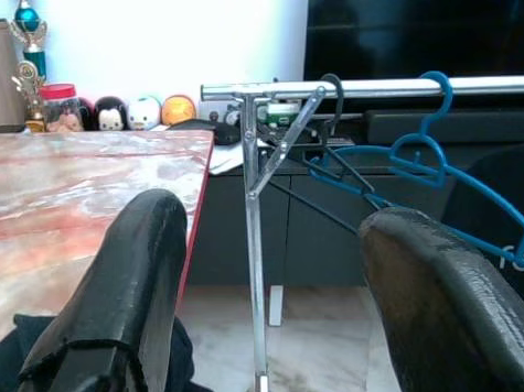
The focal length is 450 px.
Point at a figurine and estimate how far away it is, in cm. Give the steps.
Pixel: (143, 110)
Opposite edges: (128, 112), (160, 112)
Span in pixels = 160 - 128 = 32 px
Actual span: about 9.2 cm
Distance from the camera = focal length * actual span / span in pixels = 450 * 9.2 / 32 = 129.4 cm
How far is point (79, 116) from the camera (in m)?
1.28
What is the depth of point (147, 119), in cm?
128.9
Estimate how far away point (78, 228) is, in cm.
43.6
